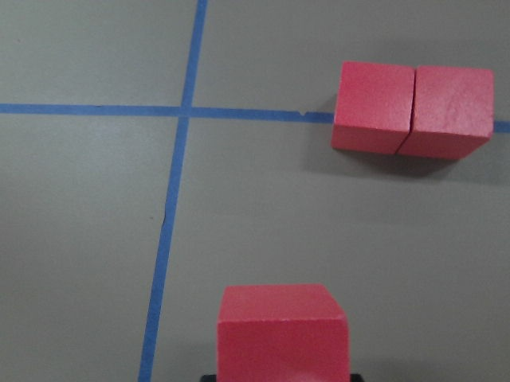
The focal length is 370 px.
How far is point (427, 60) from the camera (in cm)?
31.9
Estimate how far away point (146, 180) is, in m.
0.326
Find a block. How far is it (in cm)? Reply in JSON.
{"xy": [284, 333], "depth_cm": 13.3}
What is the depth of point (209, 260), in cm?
30.3
